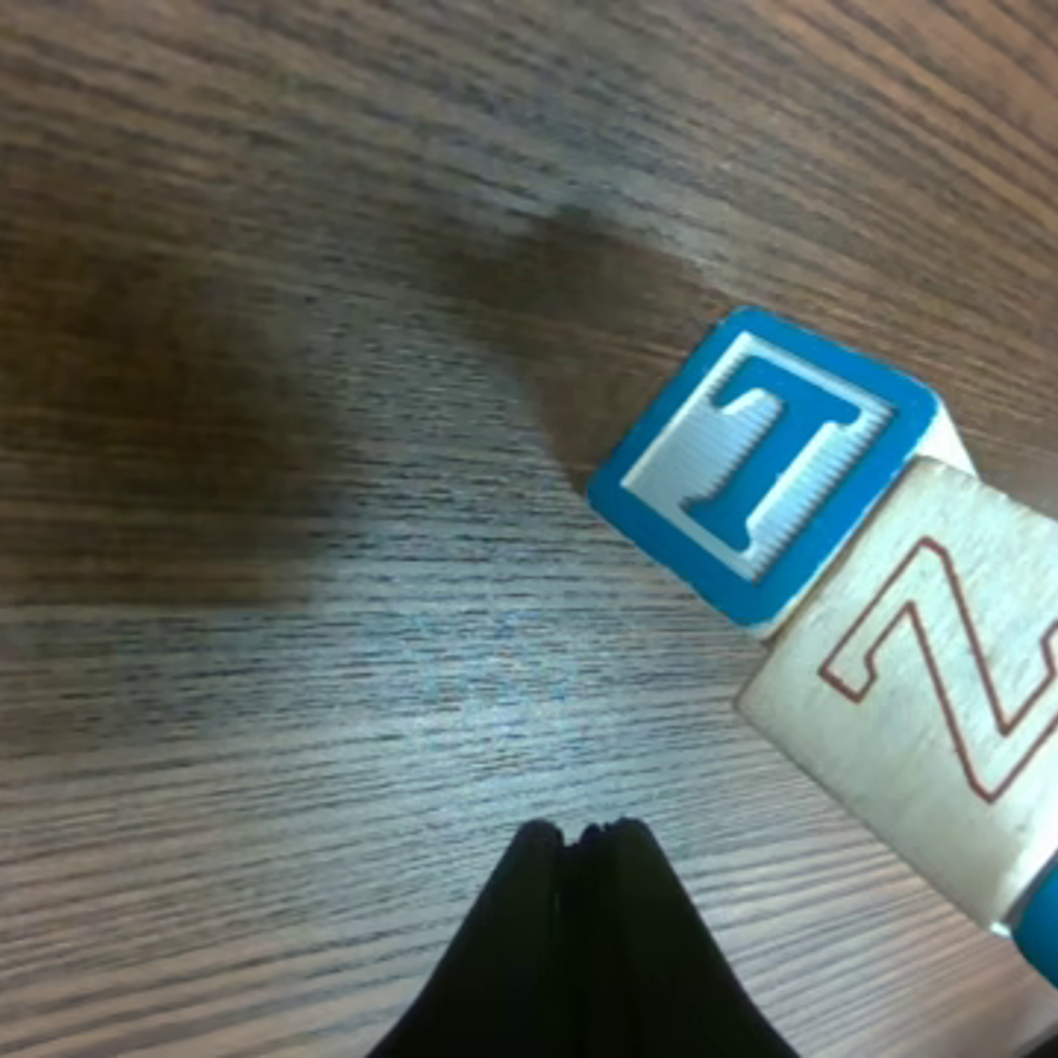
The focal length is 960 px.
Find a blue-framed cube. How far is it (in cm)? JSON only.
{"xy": [742, 483], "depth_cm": 9.9}
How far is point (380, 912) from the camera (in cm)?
12.9
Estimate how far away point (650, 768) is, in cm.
15.0
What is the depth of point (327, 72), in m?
0.074
